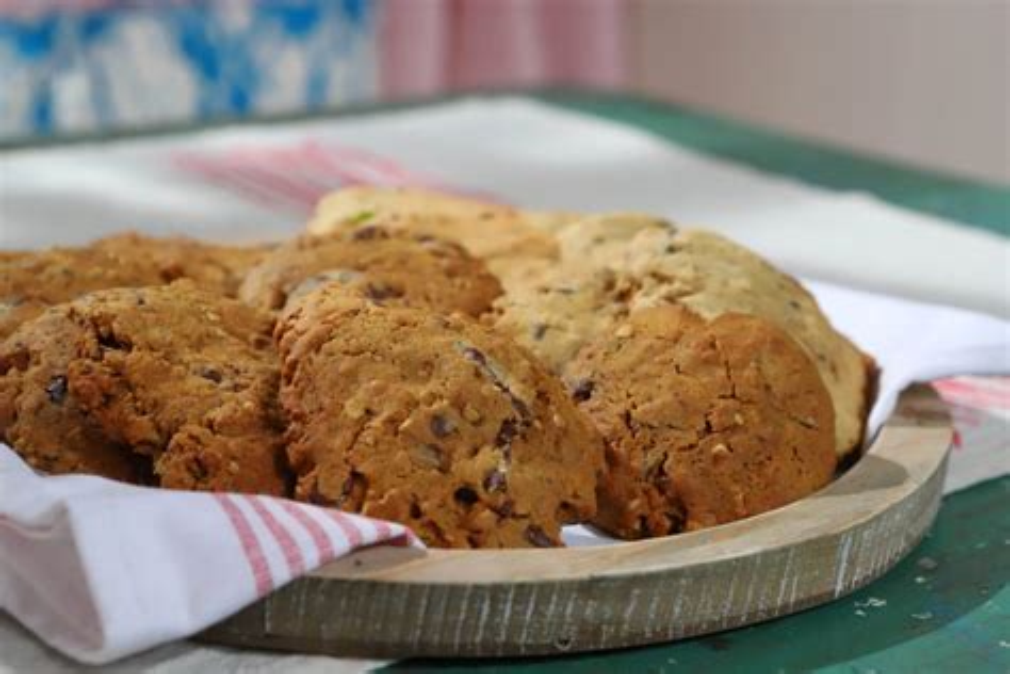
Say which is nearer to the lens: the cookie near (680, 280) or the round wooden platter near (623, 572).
The round wooden platter is nearer.
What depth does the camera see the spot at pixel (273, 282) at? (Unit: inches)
It's 32.3 inches away.
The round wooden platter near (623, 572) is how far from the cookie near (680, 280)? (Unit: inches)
About 5.8 inches.
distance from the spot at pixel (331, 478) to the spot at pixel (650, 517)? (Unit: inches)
About 3.8 inches.
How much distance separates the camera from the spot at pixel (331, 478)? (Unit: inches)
About 28.3 inches.
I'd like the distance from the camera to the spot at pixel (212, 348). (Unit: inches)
Looks like 29.8 inches.
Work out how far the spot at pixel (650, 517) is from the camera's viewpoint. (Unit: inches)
Roughly 29.6 inches from the viewpoint.
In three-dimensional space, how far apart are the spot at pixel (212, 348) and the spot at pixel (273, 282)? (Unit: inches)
It's about 2.7 inches.
